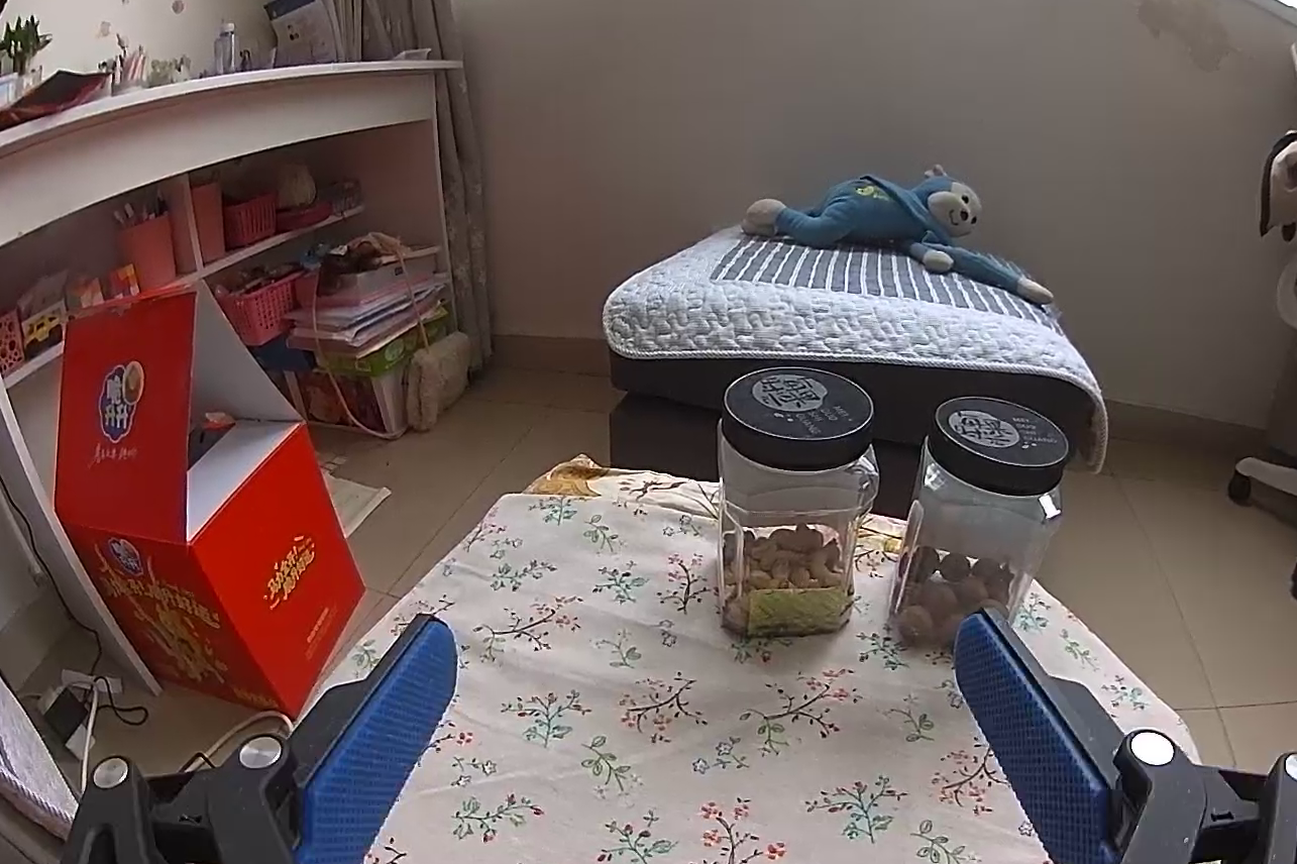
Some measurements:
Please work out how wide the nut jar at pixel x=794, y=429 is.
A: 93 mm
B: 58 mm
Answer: A
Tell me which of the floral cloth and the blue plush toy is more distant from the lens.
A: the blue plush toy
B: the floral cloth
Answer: A
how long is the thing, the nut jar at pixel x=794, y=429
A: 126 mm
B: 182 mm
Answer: B
